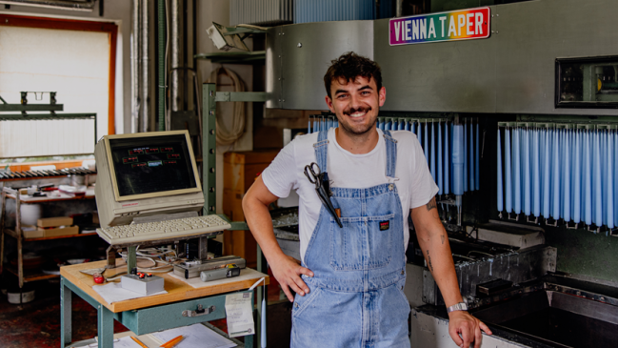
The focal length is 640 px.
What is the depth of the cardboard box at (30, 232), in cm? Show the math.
Endpoints: (22, 232), (43, 231)
Real span ≈ 15.0 cm
Apparent span = √((43 − 22)² + (232 − 231)²) = 21 px
Distance from the camera = focal length × real span / apparent span = 640 × 15.0 / 21 = 457.1 cm
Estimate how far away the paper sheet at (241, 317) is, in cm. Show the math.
Endpoints: (238, 292), (240, 336)
Real span ≈ 15.8 cm
Apparent span = √((240 − 238)² + (336 − 292)²) = 44 px
Distance from the camera = focal length × real span / apparent span = 640 × 15.8 / 44 = 229.8 cm
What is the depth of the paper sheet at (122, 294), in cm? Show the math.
Endpoints: (92, 287), (166, 293)
Real span ≈ 25.0 cm
Apparent span = √((166 − 92)² + (293 − 287)²) = 74 px
Distance from the camera = focal length × real span / apparent span = 640 × 25.0 / 74 = 216.2 cm
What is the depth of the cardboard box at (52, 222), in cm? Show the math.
Endpoints: (37, 223), (73, 220)
Real span ≈ 27.2 cm
Apparent span = √((73 − 37)² + (223 − 220)²) = 36 px
Distance from the camera = focal length × real span / apparent span = 640 × 27.2 / 36 = 483.6 cm
